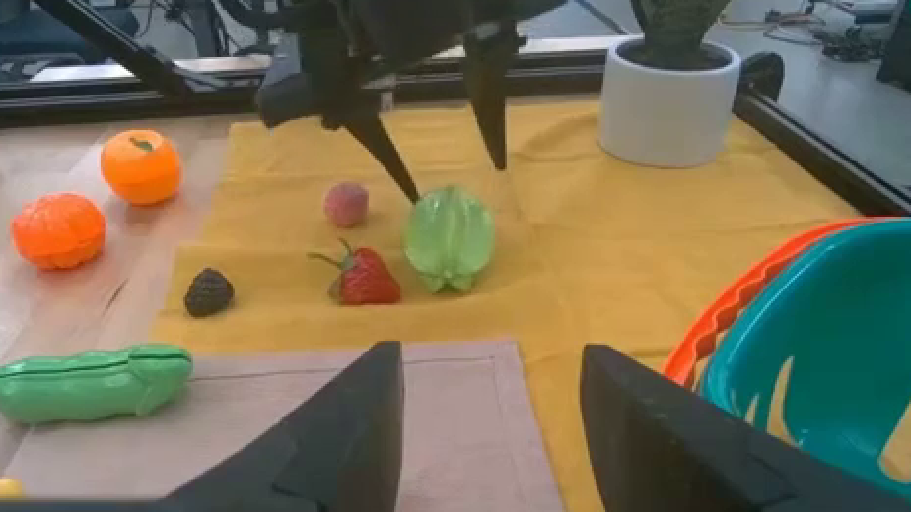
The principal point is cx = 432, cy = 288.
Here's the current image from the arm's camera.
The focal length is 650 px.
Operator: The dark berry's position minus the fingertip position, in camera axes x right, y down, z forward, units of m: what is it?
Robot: (-0.132, -0.014, 0.245)
